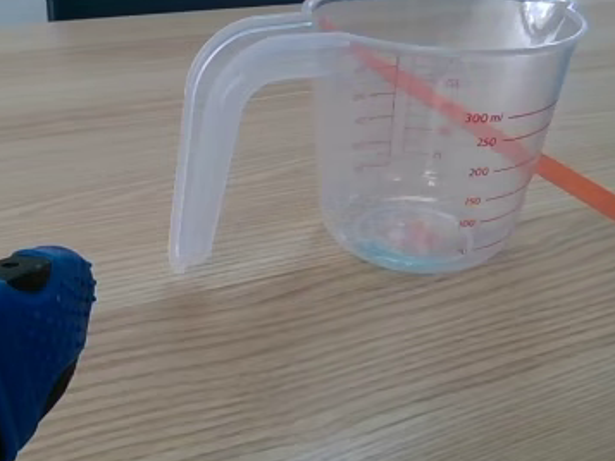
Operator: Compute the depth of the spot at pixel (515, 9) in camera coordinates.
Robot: 25.7 cm
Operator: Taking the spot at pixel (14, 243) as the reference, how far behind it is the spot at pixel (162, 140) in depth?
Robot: 9.3 cm
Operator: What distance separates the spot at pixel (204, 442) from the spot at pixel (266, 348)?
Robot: 4.3 cm
